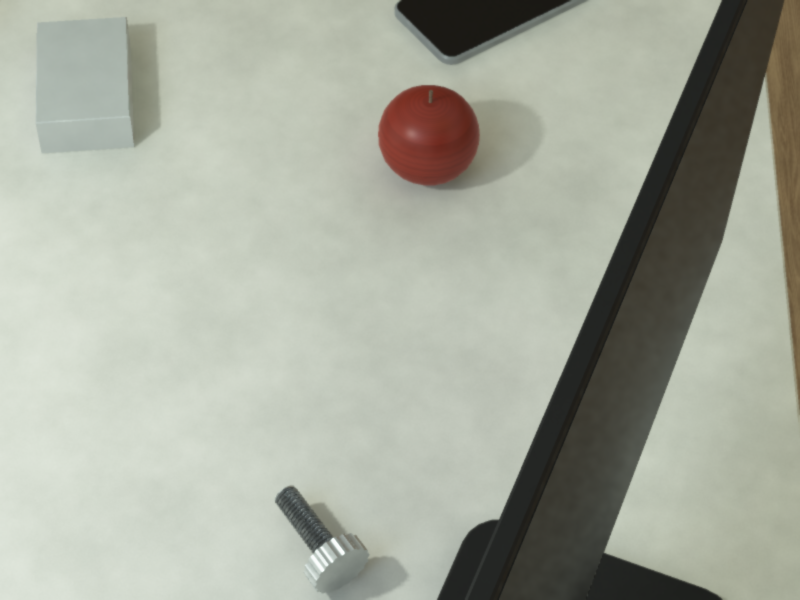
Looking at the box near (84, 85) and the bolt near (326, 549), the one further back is the box.
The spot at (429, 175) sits one hundred twenty-two centimetres from the camera.
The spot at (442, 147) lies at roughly one hundred twenty-one centimetres from the camera.
